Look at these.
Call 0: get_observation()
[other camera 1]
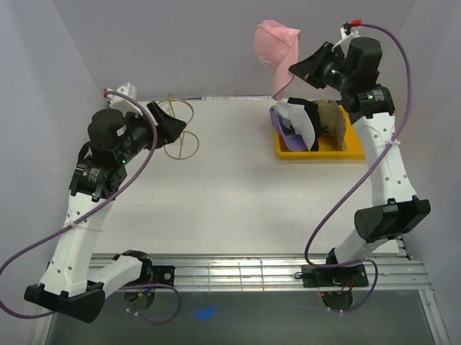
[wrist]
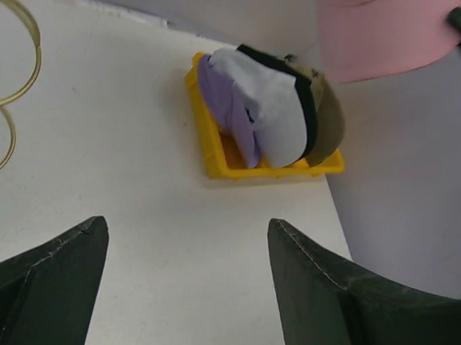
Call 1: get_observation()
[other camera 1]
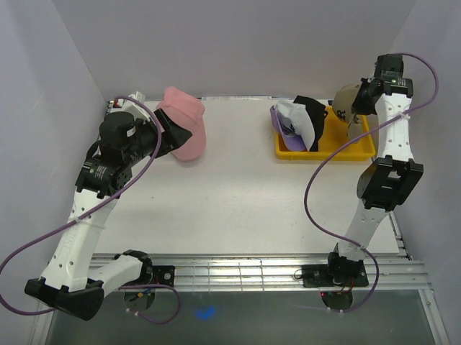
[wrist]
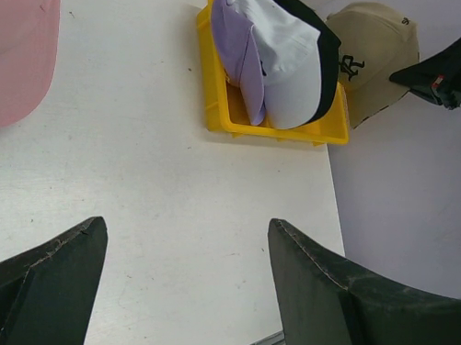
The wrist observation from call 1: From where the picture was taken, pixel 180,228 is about 21.7in away.
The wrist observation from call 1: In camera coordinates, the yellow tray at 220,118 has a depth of 23.0in.
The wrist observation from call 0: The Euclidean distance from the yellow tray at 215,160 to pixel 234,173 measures 1.5in.
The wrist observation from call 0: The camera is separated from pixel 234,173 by 24.9in.
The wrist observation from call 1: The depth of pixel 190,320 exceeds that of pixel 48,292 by 17.3in.
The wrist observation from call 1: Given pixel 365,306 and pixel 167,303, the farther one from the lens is pixel 167,303.
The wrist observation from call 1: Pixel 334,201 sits 33.6in from the camera.
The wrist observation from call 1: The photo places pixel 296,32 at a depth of 21.8in.
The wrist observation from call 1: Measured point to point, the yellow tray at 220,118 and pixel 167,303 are 11.6in apart.
